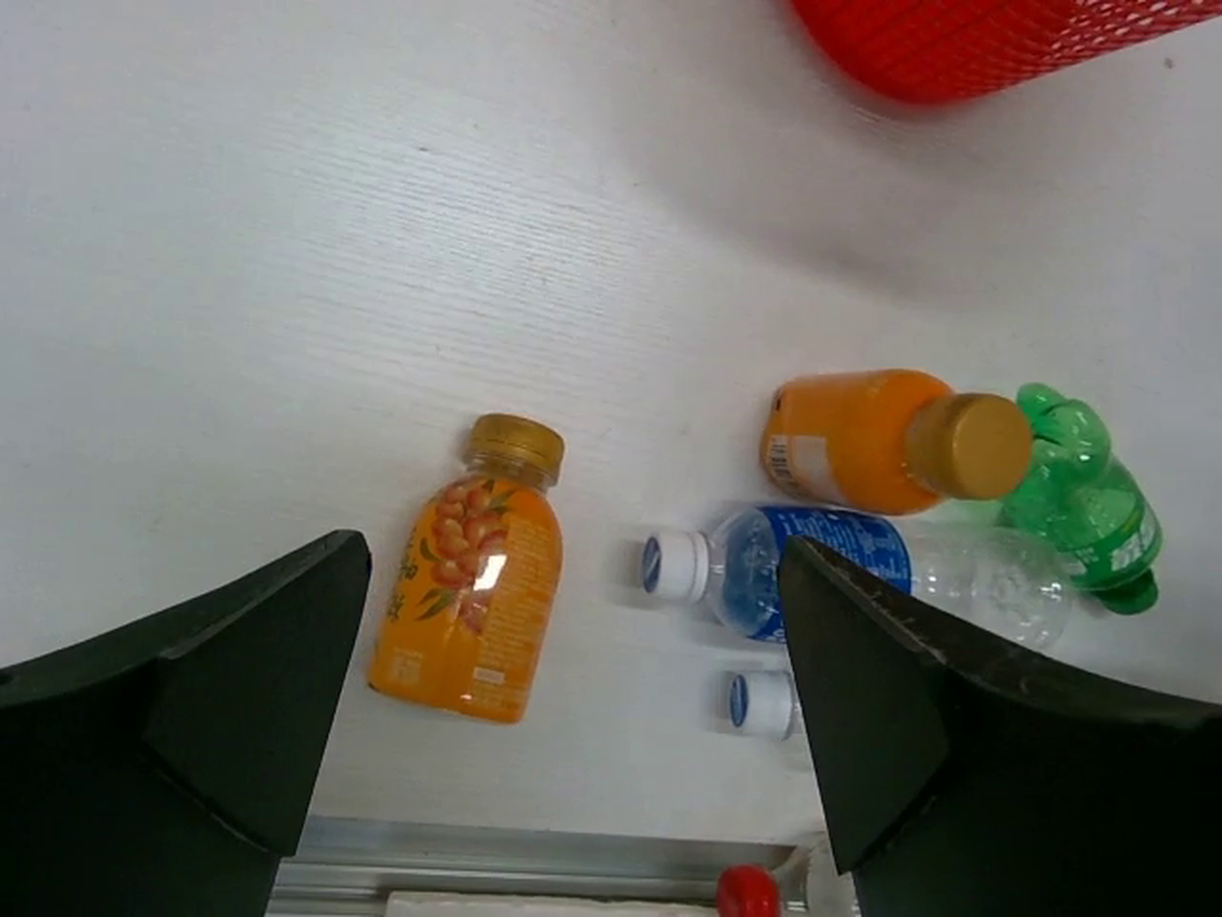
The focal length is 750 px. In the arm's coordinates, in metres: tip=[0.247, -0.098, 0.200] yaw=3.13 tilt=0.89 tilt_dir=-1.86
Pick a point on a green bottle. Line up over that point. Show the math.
Green bottle: at (1079, 497)
Spot straight below the gripper: (463, 495)
Gap right in the picture ≈ 0.310 m
Gap up in the picture ≈ -0.008 m
Picture right, in the arm's axes = (cos(yaw), sin(yaw)) = (cos(3.13), sin(3.13)) = (-1.000, 0.012)
Picture up, in the arm's axes = (-sin(yaw), cos(yaw)) = (-0.012, -1.000)
Move = gap right * picture right + gap up * picture up = 0.310 * (-1.000, 0.012) + (-0.008) * (-0.012, -1.000) = (-0.310, 0.012) m
Target = tip + move = (0.247, -0.098) + (-0.310, 0.012) = (-0.063, -0.086) m
Length of the move = sqrt((-0.310)^2 + 0.012^2) = 0.310 m
Already lined up (within 0.02 m)? 0.310 >= 0.02, so no
